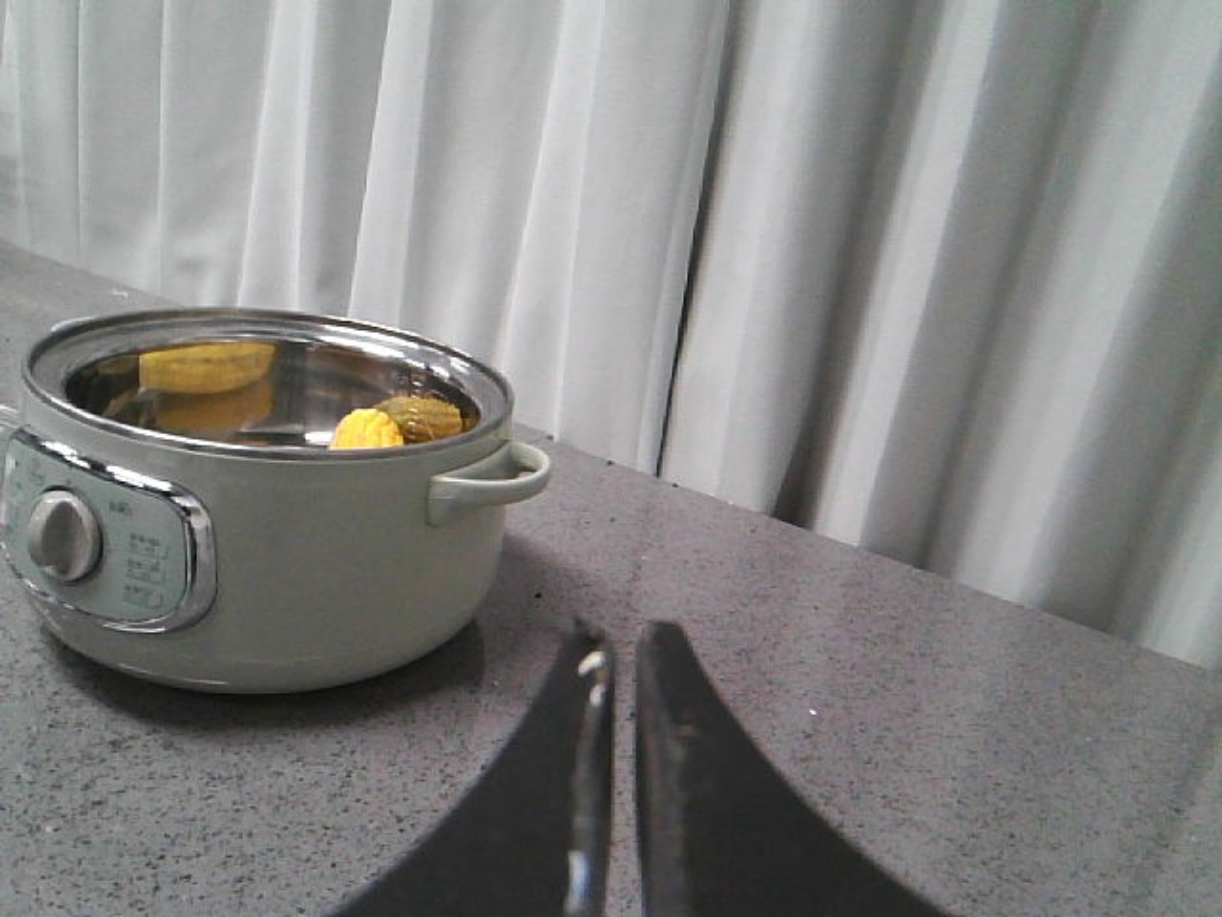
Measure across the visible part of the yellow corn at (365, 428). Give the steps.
Physical size ≈ 3.8 cm
Endpoints: (336, 430), (398, 426)
Apparent size = √((398 − 336)² + (430 − 426)²) = 62 px
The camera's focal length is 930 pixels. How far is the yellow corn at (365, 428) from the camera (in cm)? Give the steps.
Depth = focal length × physical size / apparent size = 930 × 3.8 / 62 = 57.0 cm
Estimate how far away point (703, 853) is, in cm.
7.0
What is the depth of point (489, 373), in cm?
55.3
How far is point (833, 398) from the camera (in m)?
0.78
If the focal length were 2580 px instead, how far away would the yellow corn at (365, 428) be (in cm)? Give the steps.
Depth = focal length × physical size / apparent size = 2580 × 3.8 / 62 = 158.1 cm
